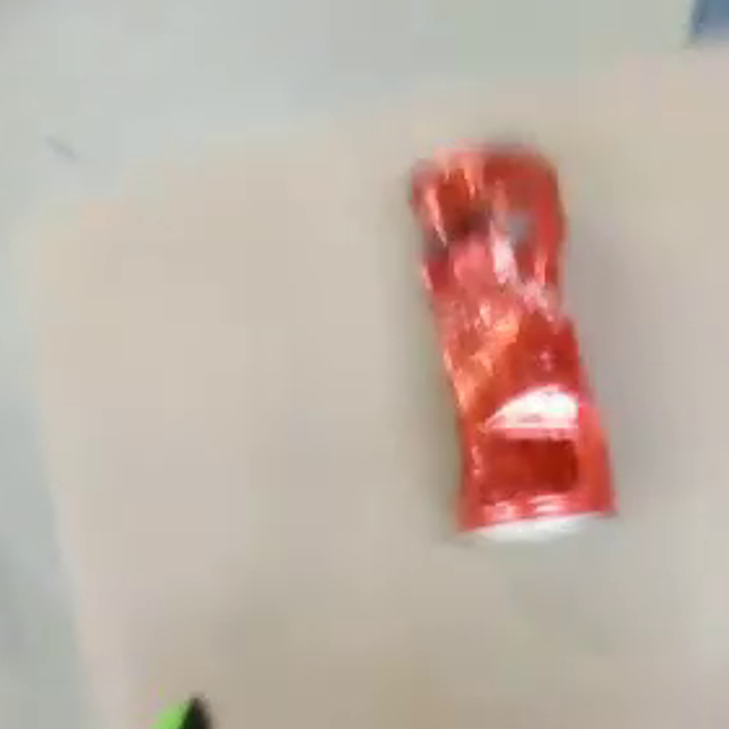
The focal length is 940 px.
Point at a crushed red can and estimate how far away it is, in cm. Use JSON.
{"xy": [483, 203], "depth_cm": 28.4}
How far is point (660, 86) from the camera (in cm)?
32.0
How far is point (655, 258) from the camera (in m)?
0.32
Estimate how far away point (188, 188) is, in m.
0.34
